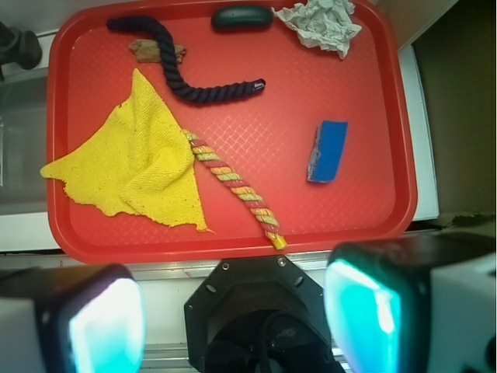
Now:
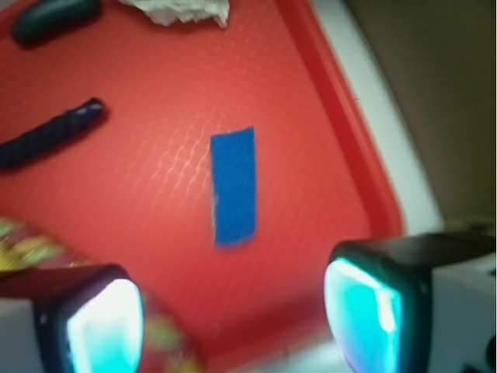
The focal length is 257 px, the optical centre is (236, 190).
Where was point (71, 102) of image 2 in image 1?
[244, 76]
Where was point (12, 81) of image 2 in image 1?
[207, 50]
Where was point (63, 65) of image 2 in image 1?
[241, 52]
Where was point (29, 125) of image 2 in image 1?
[213, 82]
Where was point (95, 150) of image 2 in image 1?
[250, 109]
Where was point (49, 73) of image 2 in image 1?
[232, 54]
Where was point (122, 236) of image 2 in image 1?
[254, 163]
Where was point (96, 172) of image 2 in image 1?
[248, 122]
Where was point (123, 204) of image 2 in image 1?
[259, 145]
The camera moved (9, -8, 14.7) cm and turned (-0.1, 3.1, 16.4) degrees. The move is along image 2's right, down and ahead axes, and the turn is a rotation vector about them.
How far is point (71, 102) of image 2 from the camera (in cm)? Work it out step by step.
Same point in image 1: (244, 76)
Lens distortion: too large to triangulate
Estimated depth ≈ 21.9 cm
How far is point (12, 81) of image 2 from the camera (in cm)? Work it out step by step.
Same point in image 1: (207, 50)
Lens distortion: too large to triangulate
Estimated depth ≈ 21.5 cm
